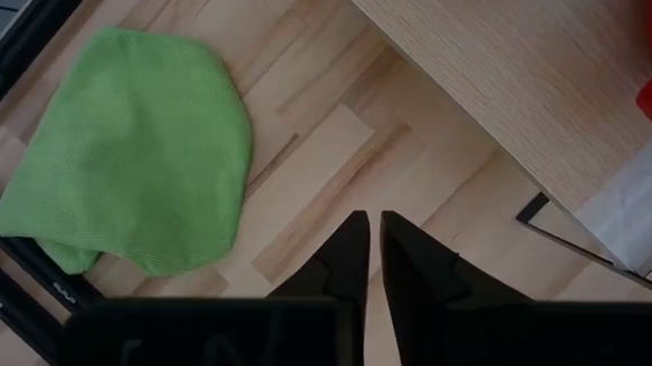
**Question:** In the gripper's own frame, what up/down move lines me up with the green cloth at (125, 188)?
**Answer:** It's 2.6 inches down in the gripper's frame.

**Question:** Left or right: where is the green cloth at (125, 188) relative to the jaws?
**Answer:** That's left.

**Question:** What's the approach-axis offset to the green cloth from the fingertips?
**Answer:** That'd be 7.4 inches.

